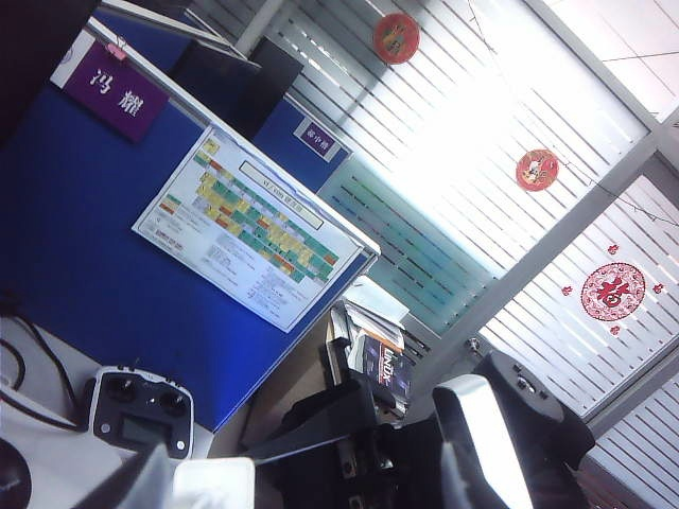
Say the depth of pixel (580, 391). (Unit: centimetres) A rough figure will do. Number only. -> 224
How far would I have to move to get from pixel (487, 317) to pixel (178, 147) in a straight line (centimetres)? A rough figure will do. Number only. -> 171
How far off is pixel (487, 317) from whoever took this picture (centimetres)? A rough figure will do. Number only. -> 211
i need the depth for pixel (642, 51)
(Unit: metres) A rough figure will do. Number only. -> 2.76
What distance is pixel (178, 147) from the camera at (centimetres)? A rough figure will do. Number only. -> 70
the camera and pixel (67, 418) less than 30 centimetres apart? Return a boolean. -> false
